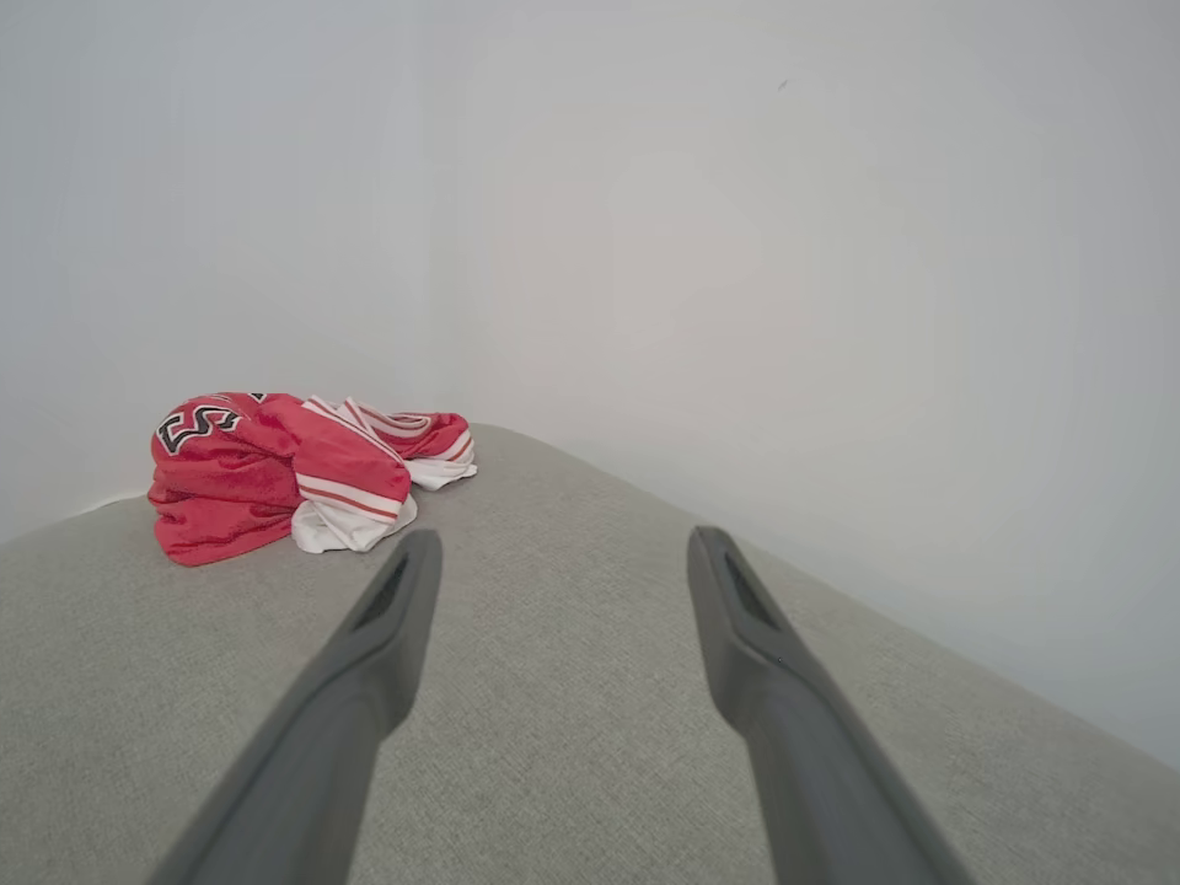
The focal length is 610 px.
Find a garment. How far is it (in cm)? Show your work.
Pixel: (282, 465)
Edges: (152, 484), (473, 455)
Apparent size = sqrt((473 - 152)^2 + (484 - 455)^2) = 322 px
Physical size: about 23.8 cm
Distance from the camera = focal length * physical size / apparent size = 610 * 23.8 / 322 = 45.1 cm
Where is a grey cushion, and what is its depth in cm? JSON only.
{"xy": [101, 661], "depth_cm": 33.6}
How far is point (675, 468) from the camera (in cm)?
66.8
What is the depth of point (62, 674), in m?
0.330
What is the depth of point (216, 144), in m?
0.734
